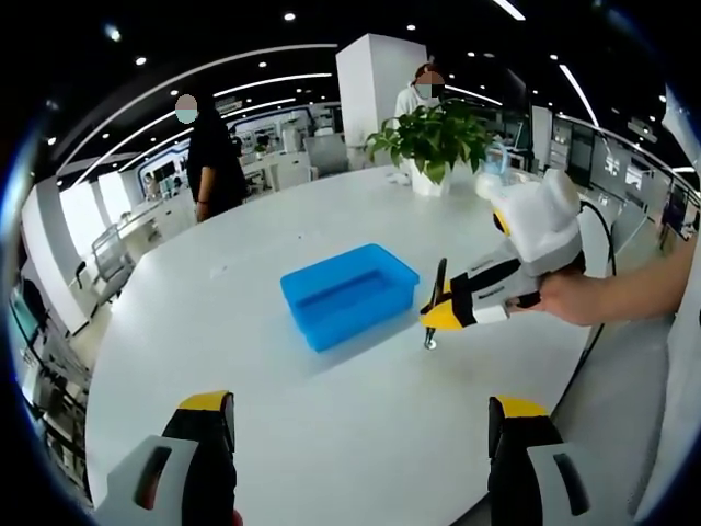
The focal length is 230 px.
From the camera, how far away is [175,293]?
429 mm

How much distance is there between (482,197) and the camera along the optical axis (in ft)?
2.26

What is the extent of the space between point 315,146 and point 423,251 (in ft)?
7.25

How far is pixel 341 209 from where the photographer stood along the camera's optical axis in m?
0.67

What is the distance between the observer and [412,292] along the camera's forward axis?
0.32m

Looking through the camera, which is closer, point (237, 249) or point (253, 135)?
point (237, 249)

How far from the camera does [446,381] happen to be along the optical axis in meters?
0.24

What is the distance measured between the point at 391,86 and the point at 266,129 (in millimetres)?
3063

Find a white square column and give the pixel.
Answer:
(378, 71)

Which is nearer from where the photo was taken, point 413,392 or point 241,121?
point 413,392

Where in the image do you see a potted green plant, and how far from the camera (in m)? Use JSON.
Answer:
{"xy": [433, 138], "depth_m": 0.505}

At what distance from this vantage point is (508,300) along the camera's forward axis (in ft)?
0.56

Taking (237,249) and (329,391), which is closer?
(329,391)

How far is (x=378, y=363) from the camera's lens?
10.59 inches

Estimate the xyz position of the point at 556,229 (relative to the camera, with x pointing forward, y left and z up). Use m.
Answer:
(0.123, -0.143, 0.040)

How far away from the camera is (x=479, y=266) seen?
0.23 meters

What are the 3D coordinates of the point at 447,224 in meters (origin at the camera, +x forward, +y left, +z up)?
(0.538, -0.211, 0.149)

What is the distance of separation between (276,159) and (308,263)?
7.582ft

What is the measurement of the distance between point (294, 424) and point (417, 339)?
7.32 inches
